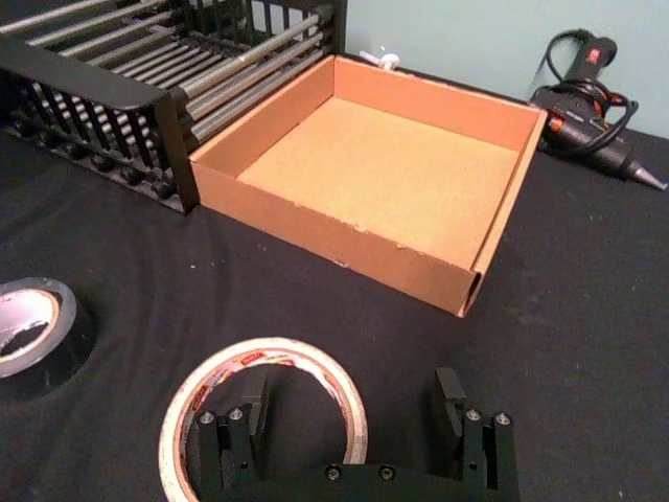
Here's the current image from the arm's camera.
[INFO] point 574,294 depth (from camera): 251 mm
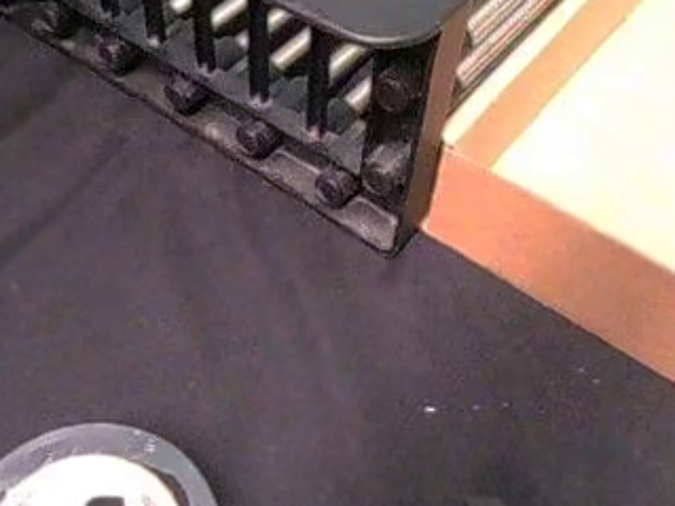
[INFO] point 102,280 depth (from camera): 241 mm
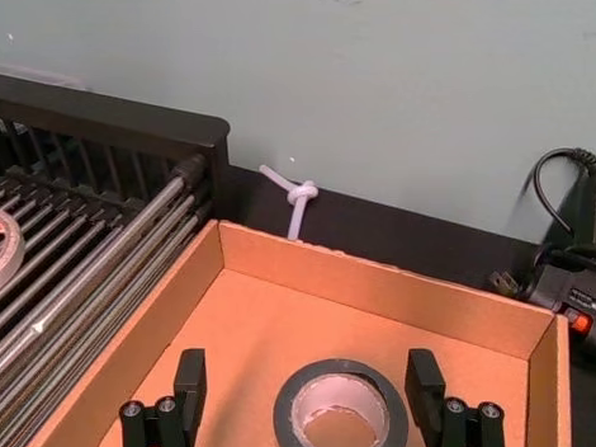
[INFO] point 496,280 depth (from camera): 300 mm
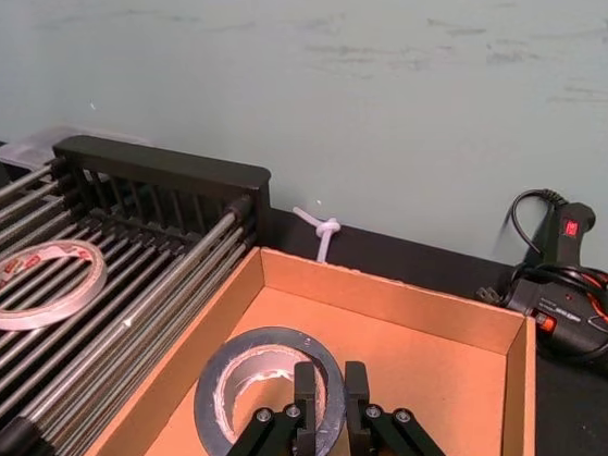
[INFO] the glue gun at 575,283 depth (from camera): 273 mm
